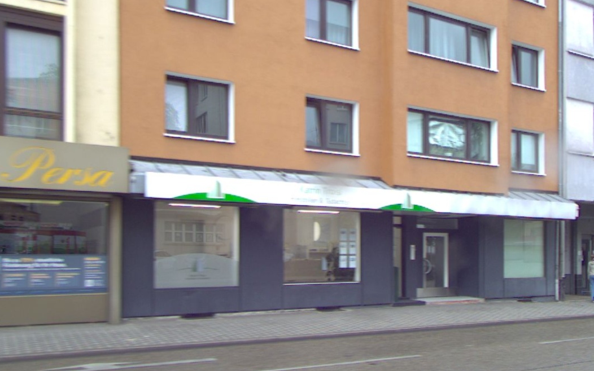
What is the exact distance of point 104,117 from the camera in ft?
40.0

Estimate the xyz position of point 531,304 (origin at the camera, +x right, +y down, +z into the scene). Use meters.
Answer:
(7.07, 3.44, 16.47)

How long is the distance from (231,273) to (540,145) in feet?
38.9

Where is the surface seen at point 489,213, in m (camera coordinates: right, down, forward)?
(6.20, 0.89, 17.82)

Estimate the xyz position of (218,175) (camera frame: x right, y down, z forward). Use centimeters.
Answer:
(-171, -20, 1230)

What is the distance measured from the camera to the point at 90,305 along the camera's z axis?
11608 millimetres

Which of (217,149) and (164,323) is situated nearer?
(164,323)

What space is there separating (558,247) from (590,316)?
4975 millimetres

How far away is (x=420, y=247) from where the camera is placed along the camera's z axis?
17.6 metres

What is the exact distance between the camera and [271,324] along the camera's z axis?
11735mm

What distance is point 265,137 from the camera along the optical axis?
1394 centimetres

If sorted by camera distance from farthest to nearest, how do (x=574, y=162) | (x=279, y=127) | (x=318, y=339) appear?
(x=574, y=162)
(x=279, y=127)
(x=318, y=339)

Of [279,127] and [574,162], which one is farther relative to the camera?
[574,162]

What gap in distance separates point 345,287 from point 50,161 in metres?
7.92

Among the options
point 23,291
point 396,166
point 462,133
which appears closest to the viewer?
point 23,291

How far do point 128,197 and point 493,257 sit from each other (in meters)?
11.5

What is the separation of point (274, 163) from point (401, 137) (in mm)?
3688

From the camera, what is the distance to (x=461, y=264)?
58.7ft

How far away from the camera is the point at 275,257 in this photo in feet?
45.5

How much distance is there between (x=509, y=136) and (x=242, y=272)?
35.3 feet

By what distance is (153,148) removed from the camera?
1252cm

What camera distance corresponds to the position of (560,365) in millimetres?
7449

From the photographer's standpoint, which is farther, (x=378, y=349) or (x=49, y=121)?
(x=49, y=121)
